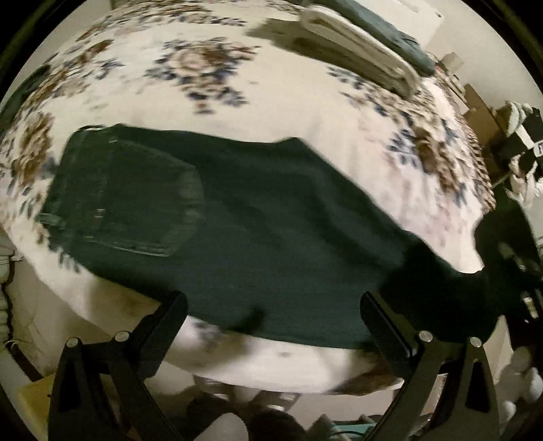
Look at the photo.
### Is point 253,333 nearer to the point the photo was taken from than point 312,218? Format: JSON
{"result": true}

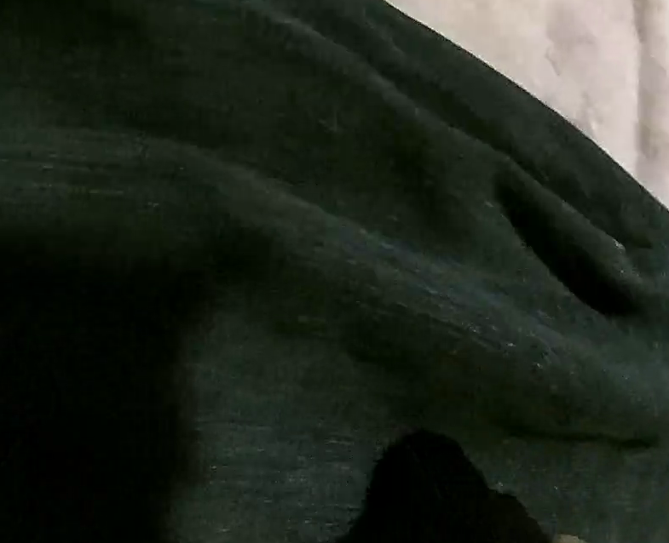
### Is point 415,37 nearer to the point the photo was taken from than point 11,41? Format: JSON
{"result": false}

